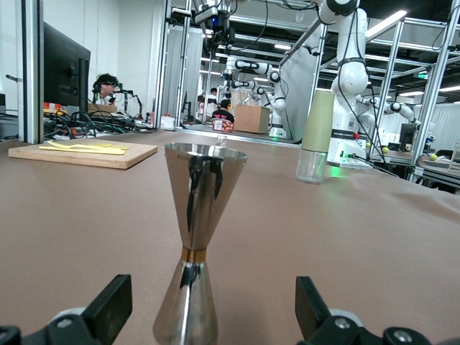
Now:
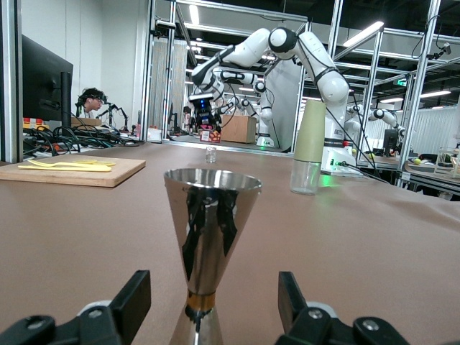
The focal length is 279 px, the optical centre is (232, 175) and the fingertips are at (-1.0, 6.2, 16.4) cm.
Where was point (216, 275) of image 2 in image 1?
[207, 233]
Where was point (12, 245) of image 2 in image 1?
[34, 214]
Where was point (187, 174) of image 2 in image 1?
[185, 145]
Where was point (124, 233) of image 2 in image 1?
[134, 209]
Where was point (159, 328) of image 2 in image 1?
[160, 286]
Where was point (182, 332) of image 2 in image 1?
[176, 284]
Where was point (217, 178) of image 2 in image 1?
[211, 150]
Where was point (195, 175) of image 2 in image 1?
[192, 147]
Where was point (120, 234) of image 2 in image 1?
[130, 209]
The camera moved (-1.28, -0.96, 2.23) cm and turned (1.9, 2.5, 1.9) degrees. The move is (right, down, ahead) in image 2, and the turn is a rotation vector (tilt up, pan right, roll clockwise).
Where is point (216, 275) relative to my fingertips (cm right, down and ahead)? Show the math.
Same point in image 1: (207, 233)
Lens distortion: small
Corrected for the turn = (207, 233) rotated by (-1.9, -2.5, -1.9) degrees = (197, 244)
Disparity in y = 244 − 275 = -31 px
Pixels from centre = 244 − 175 = 69 px
Depth = (focal length × move down − pixels from centre × move ahead) / disparity = (279 × (-0.96) − 69 × 2.23) / (-31) = (-267.84 − 153.87) / (-31) = -421.71 / (-31) = 13.6 cm
Right of the camera = (x − centre x) × depth / focal length = (216 − 232) × 13.6 / 279 = -0.8 cm
Down from the camera = (y − centre y) × depth / focal length = (275 − 175) × 13.6 / 279 = 4.9 cm
From the fingertips = (right, down, depth) − fingertips = (-0.8, 4.9, 13.6) − (-1.0, 6.2, 16.4) = (0.2, -1.3, -2.8) cm
Would the fingertips close on that exact spot? maybe
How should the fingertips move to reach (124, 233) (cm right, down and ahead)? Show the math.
Same point in image 1: (134, 209)
Lens distortion: small, but the shift is too small to rely on once the turn is undone
Depth by eye ≈ 34.2 cm
Right of the camera = (x − centre x) × depth / focal length = (124 − 232) × 34.2 / 279 = -13.2 cm
Down from the camera = (y − centre y) × depth / focal length = (233 − 175) × 34.2 / 279 = 7.1 cm
From the fingertips = (right, down, depth) − fingertips = (-13.2, 7.1, 34.2) − (-1.0, 6.2, 16.4) = (-12.2, 0.9, 17.8) cm
Would the fingertips close on that exact spot? no
